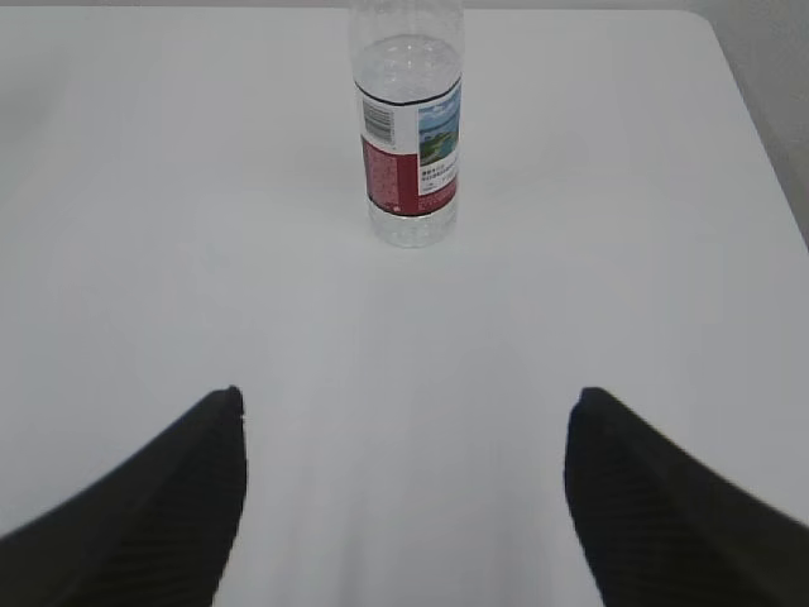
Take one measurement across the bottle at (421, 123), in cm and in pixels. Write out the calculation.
Physical size: about 5.8 cm
Edge pixels: (360, 123), (460, 123)
Size in the image = 460 - 360 = 100 px
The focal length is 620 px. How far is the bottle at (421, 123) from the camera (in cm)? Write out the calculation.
Depth = focal length * physical size / size in the image = 620 * 5.8 / 100 = 36.0 cm
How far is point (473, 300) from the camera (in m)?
0.40
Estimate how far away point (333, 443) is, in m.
0.35
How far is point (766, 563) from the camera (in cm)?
6.7
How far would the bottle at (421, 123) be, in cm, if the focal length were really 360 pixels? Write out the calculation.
Depth = focal length * physical size / size in the image = 360 * 5.8 / 100 = 20.9 cm
